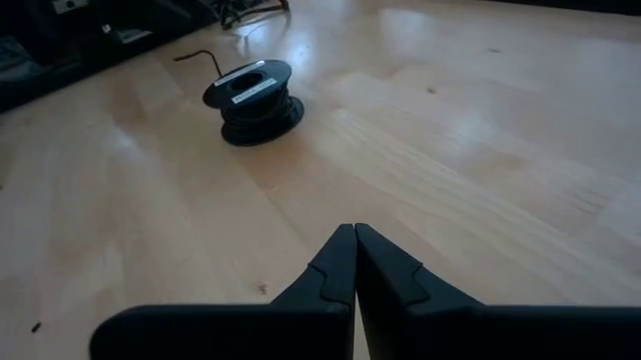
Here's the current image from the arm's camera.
**What is the Euclidean distance between the point at (510,127) and the point at (182,179), in centimeters?**
About 22.2 cm.

**Tell me how far it is between the point at (76,139) and the point at (295,56). (in centimeters)**
About 24.9 cm.

**Please tell me the depth of the point at (295,56) as seen from the camera. (in centimeters)**
About 37.4 cm.

**How much distance lies between the point at (480,132) and the point at (400,101), point to point, in centimeters?**
About 6.9 cm.

**how much farther is the point at (425,45) compared to the point at (400,101)
(in centimeters)**
About 6.6 cm.

